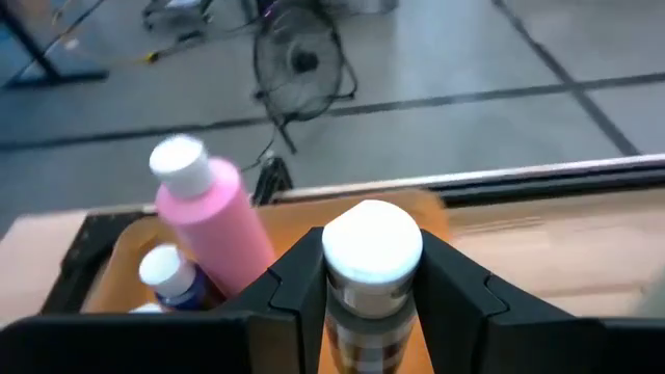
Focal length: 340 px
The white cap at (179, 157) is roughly 3 cm across.
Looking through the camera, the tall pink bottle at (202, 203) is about 18 cm away.
